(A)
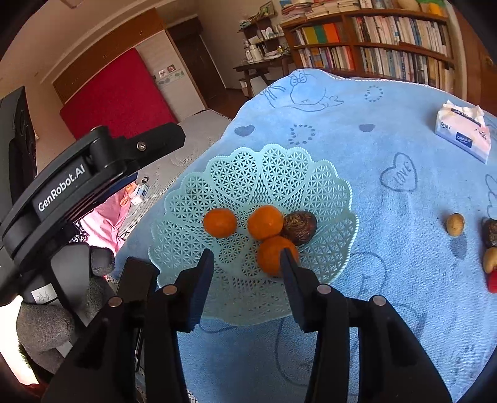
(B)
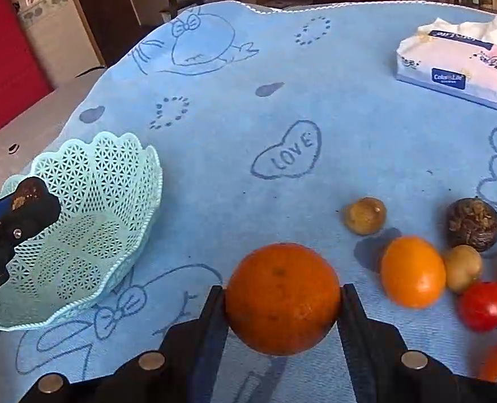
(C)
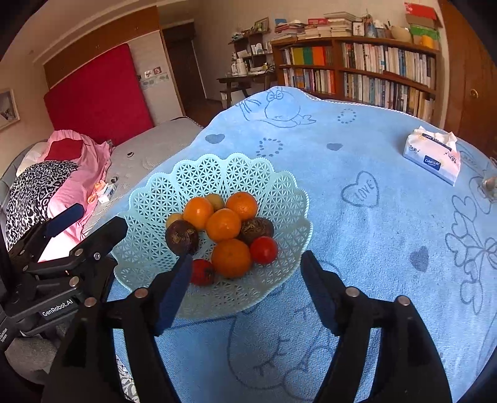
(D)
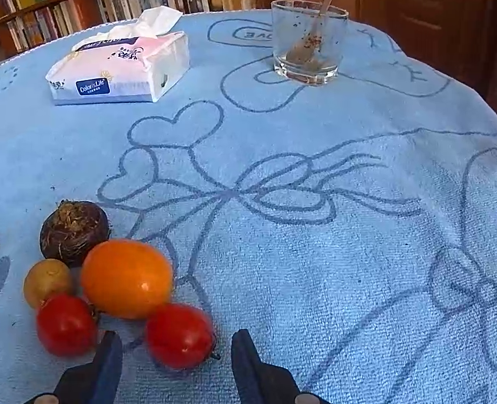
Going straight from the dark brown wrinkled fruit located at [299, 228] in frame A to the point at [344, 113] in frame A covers 295 mm.
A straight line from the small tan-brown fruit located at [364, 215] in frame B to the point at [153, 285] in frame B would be 159 mm long.
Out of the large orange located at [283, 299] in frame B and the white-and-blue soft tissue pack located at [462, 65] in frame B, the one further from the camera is the white-and-blue soft tissue pack.
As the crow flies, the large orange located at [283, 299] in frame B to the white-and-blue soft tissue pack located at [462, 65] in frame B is 304 mm.
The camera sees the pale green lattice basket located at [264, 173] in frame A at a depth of 257 mm.
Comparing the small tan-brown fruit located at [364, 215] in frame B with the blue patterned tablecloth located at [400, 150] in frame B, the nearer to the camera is the small tan-brown fruit.
